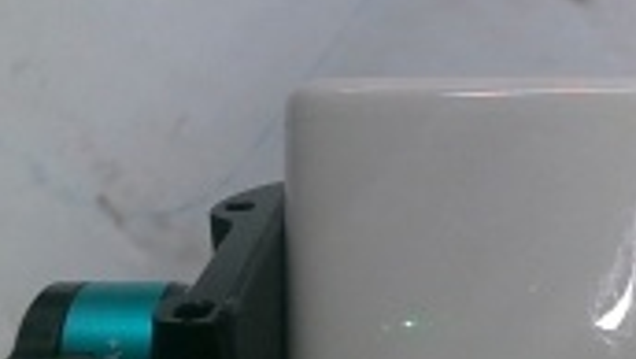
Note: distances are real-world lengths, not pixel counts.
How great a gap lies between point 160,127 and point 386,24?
0.061 meters

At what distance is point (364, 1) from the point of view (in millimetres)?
204

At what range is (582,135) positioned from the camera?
85mm

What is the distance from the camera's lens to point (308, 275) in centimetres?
8.9

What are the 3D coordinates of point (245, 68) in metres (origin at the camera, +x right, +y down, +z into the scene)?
(-0.017, -0.027, 0.205)

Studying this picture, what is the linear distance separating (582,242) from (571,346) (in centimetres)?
1.1

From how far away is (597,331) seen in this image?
0.271 ft

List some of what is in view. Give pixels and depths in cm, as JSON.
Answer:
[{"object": "glossy white plug adapter", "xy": [508, 312], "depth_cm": 8.5}]

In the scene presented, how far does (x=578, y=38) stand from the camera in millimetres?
193

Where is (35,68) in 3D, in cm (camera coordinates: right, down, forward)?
(-7.0, -2.7, 21.4)

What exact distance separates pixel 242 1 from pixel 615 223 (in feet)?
0.470

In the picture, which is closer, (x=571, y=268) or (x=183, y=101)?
(x=571, y=268)

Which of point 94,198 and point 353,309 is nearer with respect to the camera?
point 353,309

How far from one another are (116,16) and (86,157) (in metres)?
0.036

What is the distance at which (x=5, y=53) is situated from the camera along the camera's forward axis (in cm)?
21.6

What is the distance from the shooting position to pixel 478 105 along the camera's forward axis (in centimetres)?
8.7

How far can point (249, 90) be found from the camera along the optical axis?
204mm
